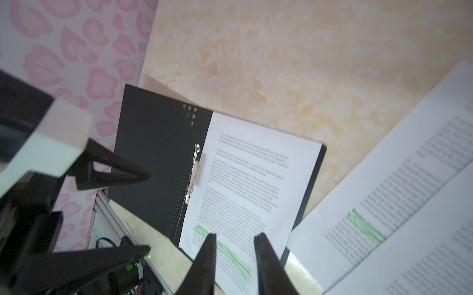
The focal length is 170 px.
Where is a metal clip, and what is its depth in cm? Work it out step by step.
Pixel: (193, 175)
Endpoints: (187, 204), (199, 144)
Span in the image = √((199 − 187)² + (204 − 144)²) = 61 px
True span ≈ 13.1 cm
Distance from the camera = focal length × true span / span in the image = 170 × 13.1 / 61 = 36.5 cm
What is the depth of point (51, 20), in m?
0.379
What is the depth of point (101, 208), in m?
0.577
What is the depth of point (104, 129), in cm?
54.5
